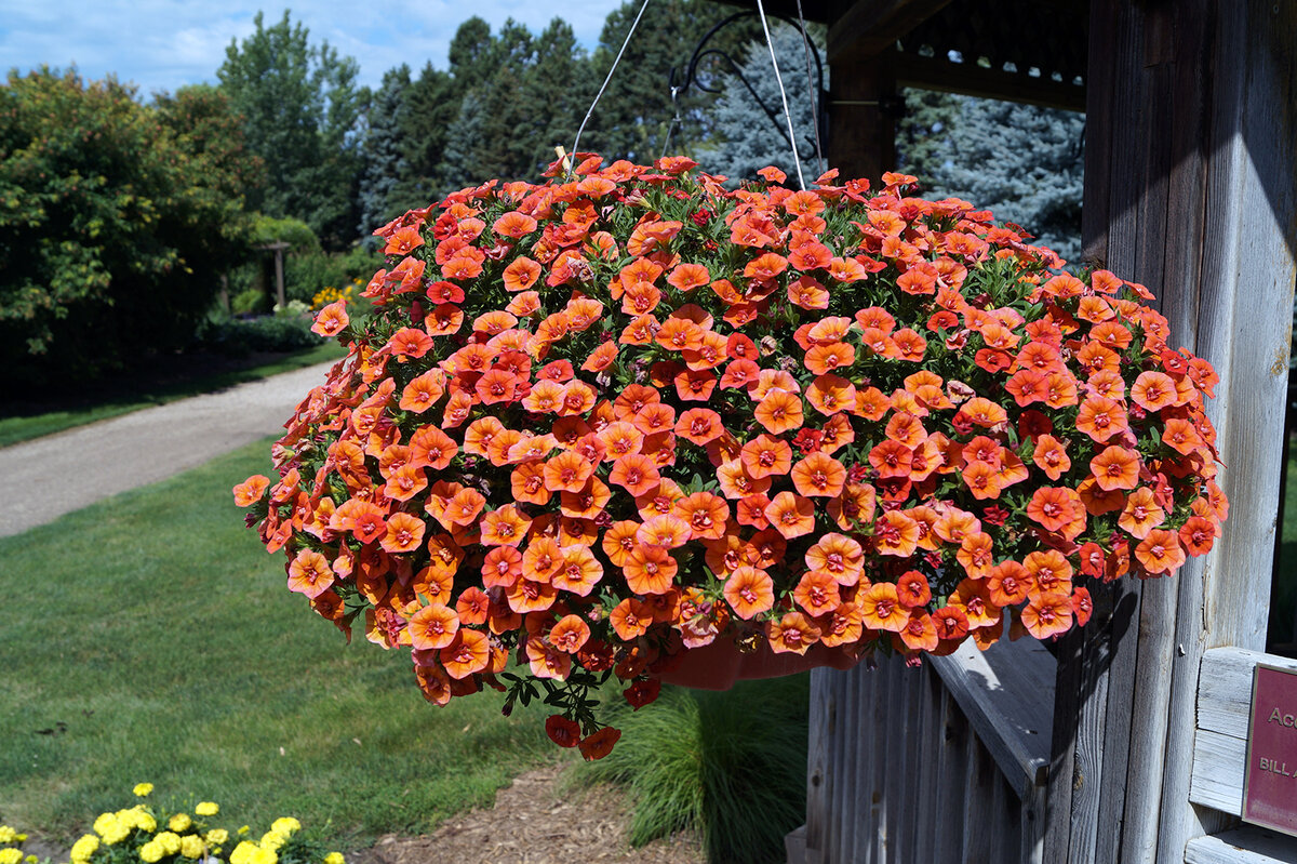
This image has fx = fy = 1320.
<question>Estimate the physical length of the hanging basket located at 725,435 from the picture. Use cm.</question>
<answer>about 72.0 cm</answer>
